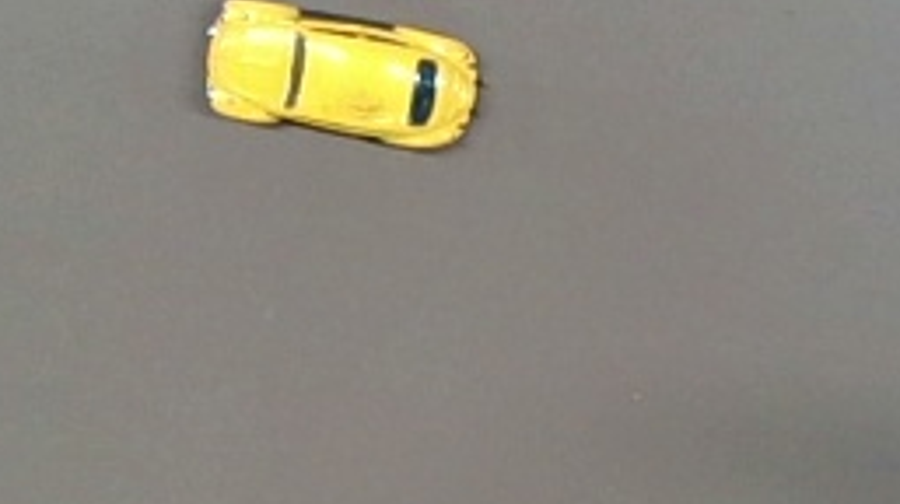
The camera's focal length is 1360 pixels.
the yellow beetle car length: 10.7cm
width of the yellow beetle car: 4.4cm
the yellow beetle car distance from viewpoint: 52.3cm
